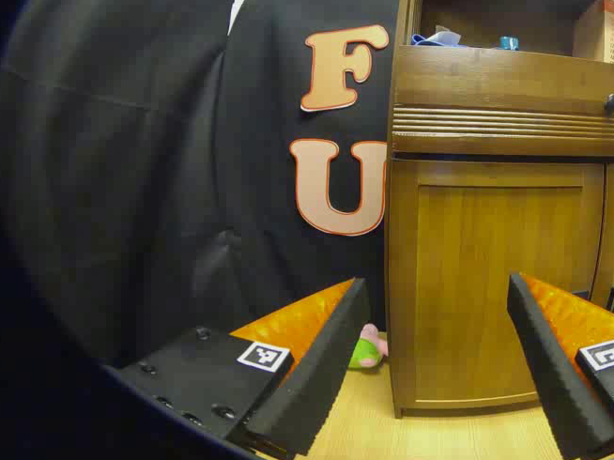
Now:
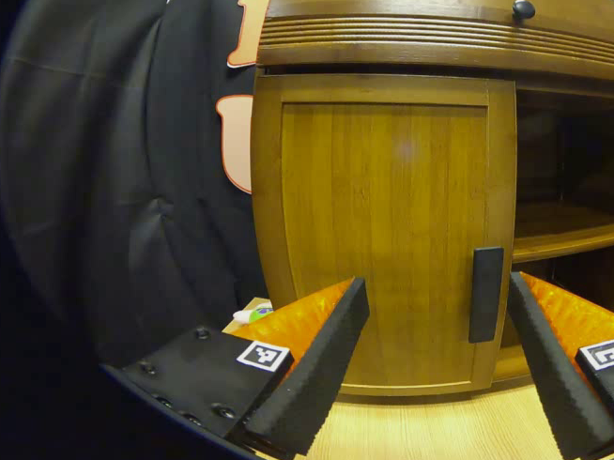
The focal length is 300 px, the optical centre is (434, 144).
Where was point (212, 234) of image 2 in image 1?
[280, 265]
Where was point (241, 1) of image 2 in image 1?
[309, 41]
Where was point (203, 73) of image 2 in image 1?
[272, 111]
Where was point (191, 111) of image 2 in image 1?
[261, 148]
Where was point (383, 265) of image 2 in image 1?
[493, 306]
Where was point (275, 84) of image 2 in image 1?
[411, 168]
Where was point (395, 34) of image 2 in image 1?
[514, 128]
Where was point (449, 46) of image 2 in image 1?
[557, 138]
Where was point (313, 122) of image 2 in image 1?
[445, 202]
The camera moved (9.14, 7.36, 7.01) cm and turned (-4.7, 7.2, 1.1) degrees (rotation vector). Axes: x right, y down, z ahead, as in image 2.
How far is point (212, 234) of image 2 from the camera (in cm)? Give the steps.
In image 1: (280, 265)
Lens distortion: too large to triangulate
Depth ≈ 68.2 cm
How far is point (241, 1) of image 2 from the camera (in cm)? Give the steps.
In image 1: (309, 41)
Lens distortion: too large to triangulate
Depth ≈ 69.2 cm
